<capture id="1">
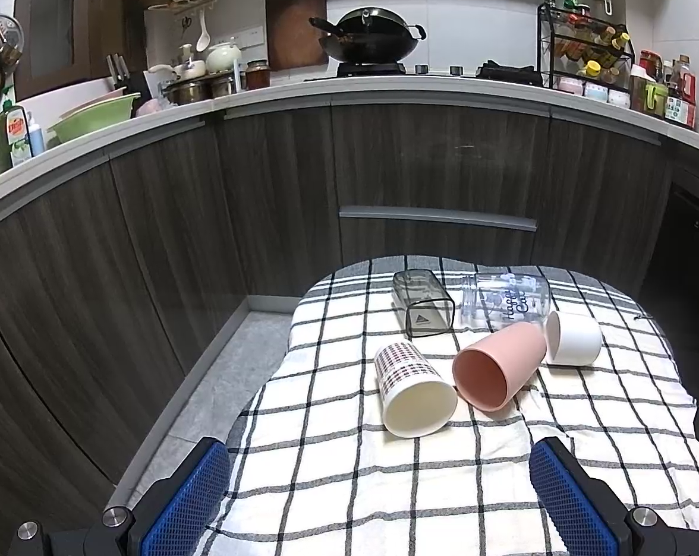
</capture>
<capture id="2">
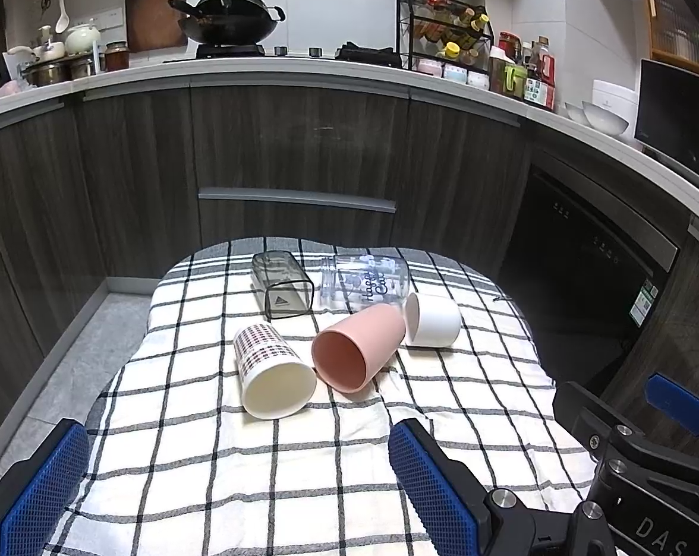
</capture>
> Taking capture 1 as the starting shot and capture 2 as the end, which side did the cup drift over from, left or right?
Right
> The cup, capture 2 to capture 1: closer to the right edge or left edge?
Right edge
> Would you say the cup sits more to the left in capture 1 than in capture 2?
No
